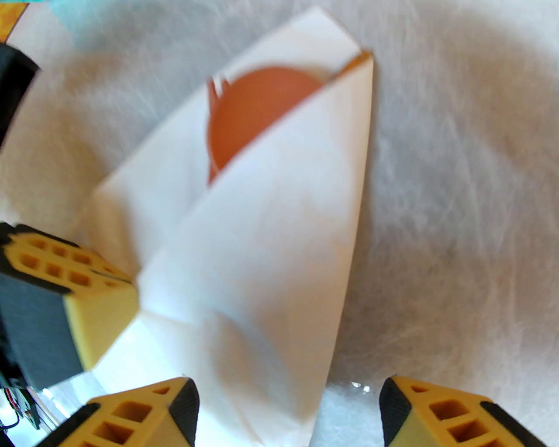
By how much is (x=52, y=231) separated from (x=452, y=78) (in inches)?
8.57

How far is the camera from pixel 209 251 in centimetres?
9.6

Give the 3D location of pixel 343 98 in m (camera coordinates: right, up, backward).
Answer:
(0.020, 0.048, -0.088)

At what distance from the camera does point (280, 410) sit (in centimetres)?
9.6

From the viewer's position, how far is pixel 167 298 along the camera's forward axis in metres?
0.11

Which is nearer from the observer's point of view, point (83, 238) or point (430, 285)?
point (430, 285)

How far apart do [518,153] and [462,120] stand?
0.092 ft

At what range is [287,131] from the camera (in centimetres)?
9.2

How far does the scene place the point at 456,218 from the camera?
9.0cm

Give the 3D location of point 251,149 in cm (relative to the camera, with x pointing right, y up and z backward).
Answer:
(-1.1, 3.1, -9.4)

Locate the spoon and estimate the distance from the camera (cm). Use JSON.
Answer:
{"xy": [257, 114], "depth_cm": 9.3}

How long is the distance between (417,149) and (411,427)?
89mm

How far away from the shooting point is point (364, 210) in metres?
0.10

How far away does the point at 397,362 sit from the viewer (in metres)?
0.10

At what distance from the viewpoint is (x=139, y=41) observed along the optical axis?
10.9cm

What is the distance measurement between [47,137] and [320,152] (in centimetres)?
17.4
